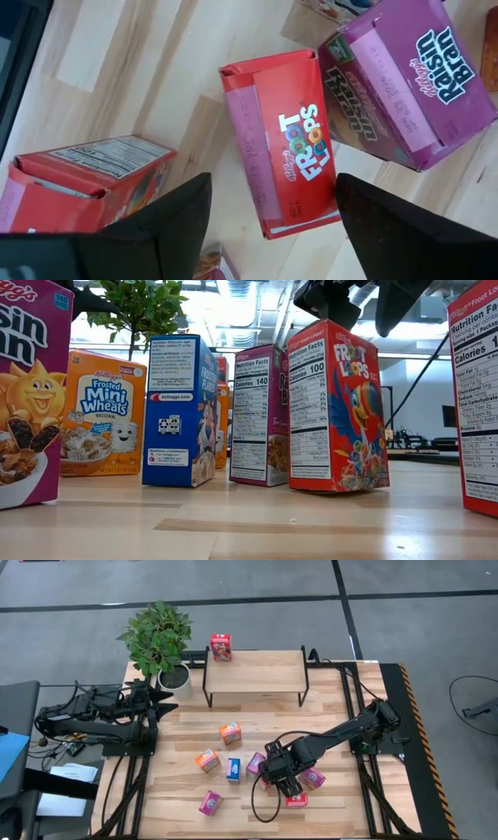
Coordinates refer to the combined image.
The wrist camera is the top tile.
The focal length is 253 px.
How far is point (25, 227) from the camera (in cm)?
10.4
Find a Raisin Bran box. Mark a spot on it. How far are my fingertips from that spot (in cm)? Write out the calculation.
Where the fingertips would meet: at (276, 183), depth ≈ 10.9 cm
Raisin Bran box: at (409, 77), depth ≈ 10.1 cm
Forward = object depth - fingertip depth = 10.1 - 10.9 = -0.8 cm
Right of the fingertips ≈ 5.3 cm
Down from the fingertips ≈ -4.4 cm
Straight-line distance = √(forward² + right² + down²) = √((-0.8)² + 5.3² + (-4.4)²) = 6.9 cm
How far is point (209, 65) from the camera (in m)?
0.220
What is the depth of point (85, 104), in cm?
22.0
